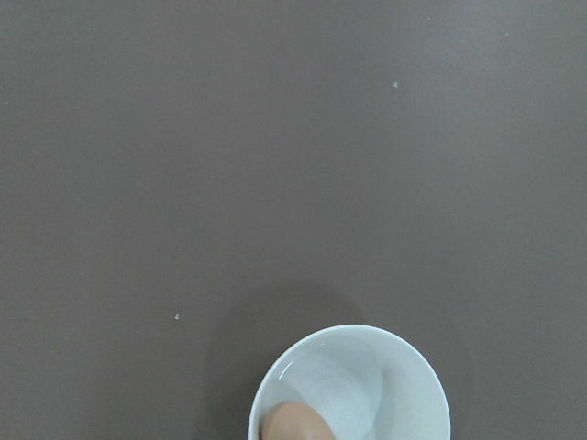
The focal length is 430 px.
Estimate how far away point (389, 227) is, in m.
0.314
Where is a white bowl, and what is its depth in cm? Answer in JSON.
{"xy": [373, 389], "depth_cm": 29.2}
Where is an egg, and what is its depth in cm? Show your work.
Position in the image: (290, 421)
Edge pixels: (264, 420), (324, 420)
Apparent size = 324 − 264 = 60 px
Physical size ≈ 3.7 cm
Distance from the camera = focal length × physical size / apparent size = 430 × 3.7 / 60 = 26.5 cm
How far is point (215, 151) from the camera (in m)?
0.300
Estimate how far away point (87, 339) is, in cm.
26.8
